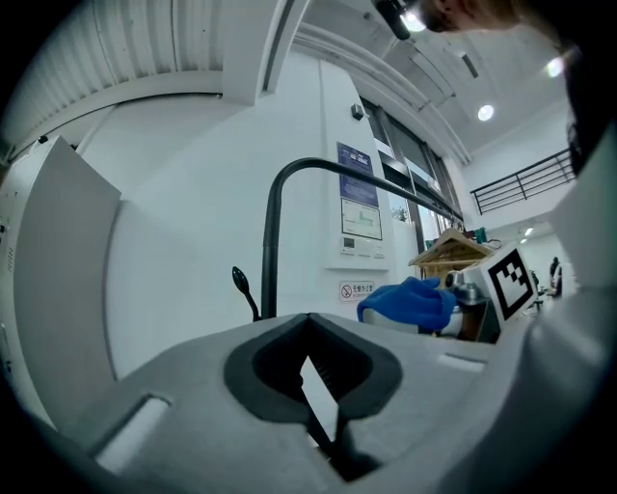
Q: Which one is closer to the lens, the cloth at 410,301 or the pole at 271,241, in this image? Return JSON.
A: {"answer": "cloth"}
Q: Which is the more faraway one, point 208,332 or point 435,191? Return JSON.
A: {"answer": "point 435,191"}
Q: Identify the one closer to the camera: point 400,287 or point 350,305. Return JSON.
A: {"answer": "point 400,287"}
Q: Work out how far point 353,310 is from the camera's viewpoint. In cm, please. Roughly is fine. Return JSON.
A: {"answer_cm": 72}
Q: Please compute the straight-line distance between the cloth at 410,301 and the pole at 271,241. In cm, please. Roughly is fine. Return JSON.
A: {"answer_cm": 20}
